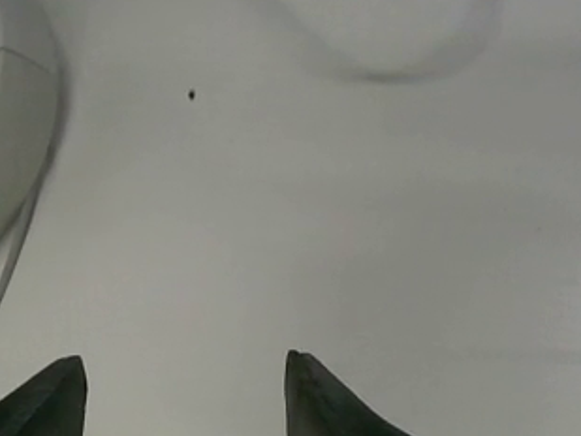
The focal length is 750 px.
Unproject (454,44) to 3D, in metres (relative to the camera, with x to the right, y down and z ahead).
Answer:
(0.059, -0.063, 0.284)

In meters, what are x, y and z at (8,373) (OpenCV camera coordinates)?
(-0.123, 0.068, 0.310)

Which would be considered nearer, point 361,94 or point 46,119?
point 361,94

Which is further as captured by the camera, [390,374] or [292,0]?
[292,0]

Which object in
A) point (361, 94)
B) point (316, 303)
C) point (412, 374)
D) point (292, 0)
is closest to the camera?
point (412, 374)

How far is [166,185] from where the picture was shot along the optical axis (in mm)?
314

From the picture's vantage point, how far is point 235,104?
31.5 cm

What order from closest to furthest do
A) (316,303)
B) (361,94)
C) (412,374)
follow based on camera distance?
(412,374) < (316,303) < (361,94)

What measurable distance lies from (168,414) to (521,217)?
14.2cm

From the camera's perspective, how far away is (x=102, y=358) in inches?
11.55

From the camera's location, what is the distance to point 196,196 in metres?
0.30

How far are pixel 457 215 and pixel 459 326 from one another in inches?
1.52

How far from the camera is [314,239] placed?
0.28 meters

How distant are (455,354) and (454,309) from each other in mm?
15

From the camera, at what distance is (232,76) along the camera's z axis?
0.32 meters

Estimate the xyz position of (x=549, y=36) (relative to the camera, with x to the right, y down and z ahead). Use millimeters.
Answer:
(88, -62, 270)

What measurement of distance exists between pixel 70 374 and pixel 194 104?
0.691ft

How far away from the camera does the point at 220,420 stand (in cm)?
26.3

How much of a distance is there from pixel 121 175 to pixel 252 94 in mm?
68

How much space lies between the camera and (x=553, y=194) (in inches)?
9.76

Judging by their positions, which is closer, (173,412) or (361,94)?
(173,412)

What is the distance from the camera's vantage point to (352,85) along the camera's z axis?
29.5cm

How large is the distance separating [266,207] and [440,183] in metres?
0.07
